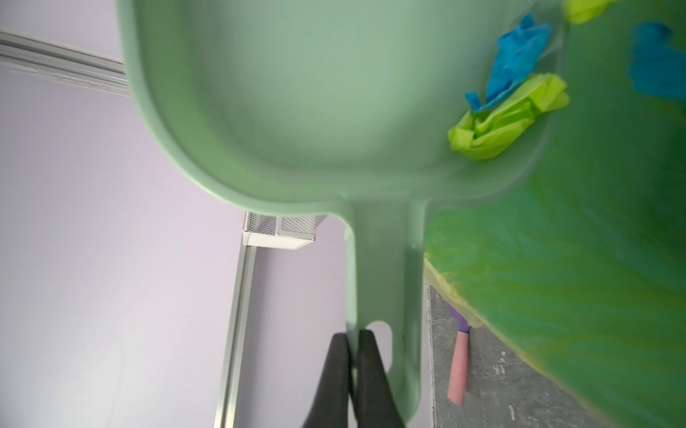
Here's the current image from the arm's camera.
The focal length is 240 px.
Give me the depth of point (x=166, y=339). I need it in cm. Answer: 42.4 cm from the camera.
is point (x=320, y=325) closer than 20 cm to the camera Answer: no
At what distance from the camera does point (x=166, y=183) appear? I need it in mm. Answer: 469 mm from the camera.
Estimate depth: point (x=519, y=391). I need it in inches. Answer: It's roughly 13.0 in from the lens.
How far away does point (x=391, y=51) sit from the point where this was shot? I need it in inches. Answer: Approximately 3.6 in.
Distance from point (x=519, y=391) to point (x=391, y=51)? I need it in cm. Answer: ~43.5 cm
